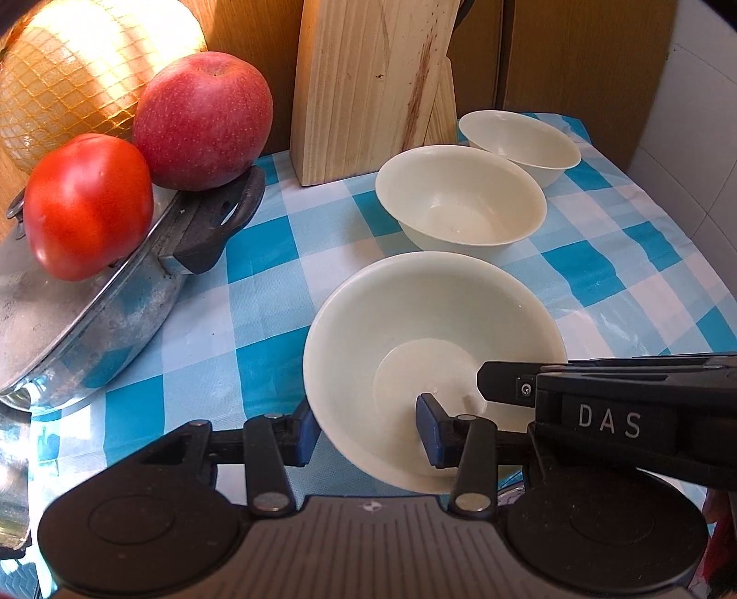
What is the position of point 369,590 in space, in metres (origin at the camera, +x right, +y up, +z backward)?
(0.000, -0.040, -0.039)

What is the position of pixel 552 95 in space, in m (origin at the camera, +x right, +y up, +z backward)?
(0.246, 0.303, -0.341)

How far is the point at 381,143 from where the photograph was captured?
275 millimetres

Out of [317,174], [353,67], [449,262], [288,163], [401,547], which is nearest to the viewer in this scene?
[401,547]

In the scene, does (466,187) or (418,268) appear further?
(466,187)

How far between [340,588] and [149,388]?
205 millimetres

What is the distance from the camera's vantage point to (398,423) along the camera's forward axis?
150 mm

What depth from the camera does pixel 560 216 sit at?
10.09 inches

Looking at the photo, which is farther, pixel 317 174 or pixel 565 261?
pixel 317 174

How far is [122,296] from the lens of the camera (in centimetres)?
14.4

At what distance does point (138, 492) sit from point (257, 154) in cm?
17.9

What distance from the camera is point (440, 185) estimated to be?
245 mm

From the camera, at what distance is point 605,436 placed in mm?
64

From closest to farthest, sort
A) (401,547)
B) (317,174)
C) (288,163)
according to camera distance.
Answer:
(401,547) → (317,174) → (288,163)

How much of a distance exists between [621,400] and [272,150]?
0.368 meters

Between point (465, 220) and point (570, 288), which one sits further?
point (465, 220)

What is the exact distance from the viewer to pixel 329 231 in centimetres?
25.4

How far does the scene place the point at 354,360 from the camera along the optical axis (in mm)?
151

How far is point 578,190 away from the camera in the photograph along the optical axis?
27.9cm

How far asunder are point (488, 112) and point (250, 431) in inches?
13.57

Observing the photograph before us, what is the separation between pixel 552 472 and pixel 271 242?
24.1 cm

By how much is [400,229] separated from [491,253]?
0.078 metres

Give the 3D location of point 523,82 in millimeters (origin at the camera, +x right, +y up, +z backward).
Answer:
(189, 294, -320)
